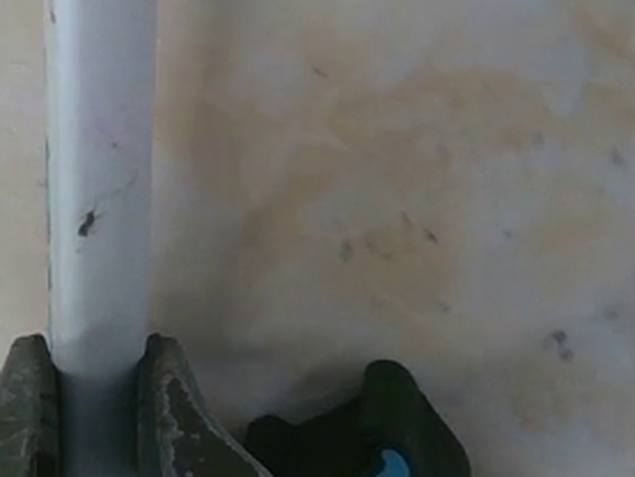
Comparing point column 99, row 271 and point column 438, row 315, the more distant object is point column 438, row 315.
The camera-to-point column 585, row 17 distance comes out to 12.4 cm.
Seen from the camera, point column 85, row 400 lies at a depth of 11.0 cm.
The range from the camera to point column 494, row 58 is 12.7 cm.
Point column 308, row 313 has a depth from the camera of 14.6 cm.
